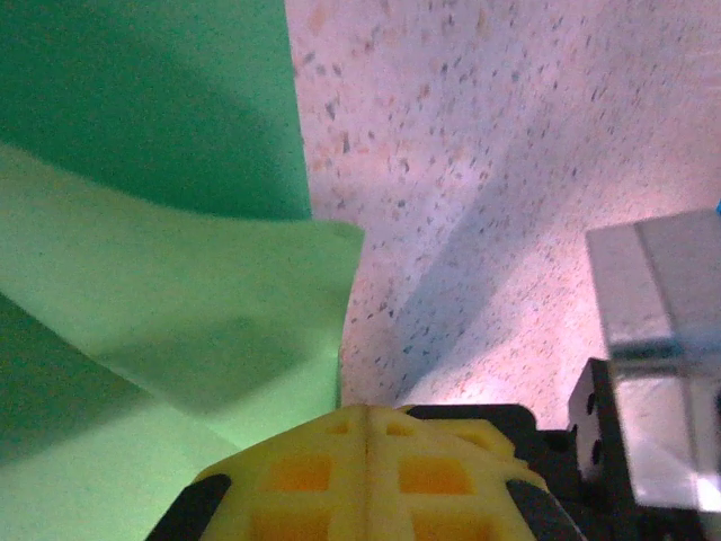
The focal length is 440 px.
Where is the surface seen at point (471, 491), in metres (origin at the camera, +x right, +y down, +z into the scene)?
(0.016, 0.032, 0.062)

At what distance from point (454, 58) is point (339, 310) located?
0.240ft

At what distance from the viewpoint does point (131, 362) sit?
8.1cm

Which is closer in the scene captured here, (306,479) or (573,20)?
(306,479)

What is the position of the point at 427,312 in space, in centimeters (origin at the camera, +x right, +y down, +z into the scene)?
(2.3, 1.5, 15.2)

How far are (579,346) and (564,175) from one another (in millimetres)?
157

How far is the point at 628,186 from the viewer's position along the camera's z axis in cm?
24.5

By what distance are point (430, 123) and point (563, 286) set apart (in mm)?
155

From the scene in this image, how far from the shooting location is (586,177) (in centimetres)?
20.1

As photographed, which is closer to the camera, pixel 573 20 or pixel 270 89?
pixel 270 89

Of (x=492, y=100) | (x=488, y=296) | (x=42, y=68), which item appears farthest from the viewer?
(x=488, y=296)

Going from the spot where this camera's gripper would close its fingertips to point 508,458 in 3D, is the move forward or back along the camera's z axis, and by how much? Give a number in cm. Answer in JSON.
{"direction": "forward", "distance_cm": 1.8}

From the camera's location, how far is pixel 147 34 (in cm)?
6.8

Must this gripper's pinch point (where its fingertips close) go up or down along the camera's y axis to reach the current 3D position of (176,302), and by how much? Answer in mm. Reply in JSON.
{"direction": "up", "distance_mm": 28}

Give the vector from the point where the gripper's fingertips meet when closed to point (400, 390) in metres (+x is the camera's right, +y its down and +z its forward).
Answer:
(0.013, 0.009, 0.065)

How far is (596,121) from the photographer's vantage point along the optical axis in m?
0.188

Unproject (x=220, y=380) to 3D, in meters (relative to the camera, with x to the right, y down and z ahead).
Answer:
(-0.031, 0.024, 0.096)

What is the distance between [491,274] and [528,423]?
6.5 centimetres

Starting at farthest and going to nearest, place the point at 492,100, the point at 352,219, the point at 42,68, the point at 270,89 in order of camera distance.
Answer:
the point at 492,100, the point at 352,219, the point at 270,89, the point at 42,68

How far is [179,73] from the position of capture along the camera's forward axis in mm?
73

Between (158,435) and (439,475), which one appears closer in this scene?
(439,475)

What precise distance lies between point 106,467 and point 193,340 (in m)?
0.033

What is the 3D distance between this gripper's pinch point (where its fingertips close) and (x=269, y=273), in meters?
0.040

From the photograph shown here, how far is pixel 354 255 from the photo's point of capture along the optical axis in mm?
115

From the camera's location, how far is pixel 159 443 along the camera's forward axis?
0.097m

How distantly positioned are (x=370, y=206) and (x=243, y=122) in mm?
41

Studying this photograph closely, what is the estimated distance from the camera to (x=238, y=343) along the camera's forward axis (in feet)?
0.311
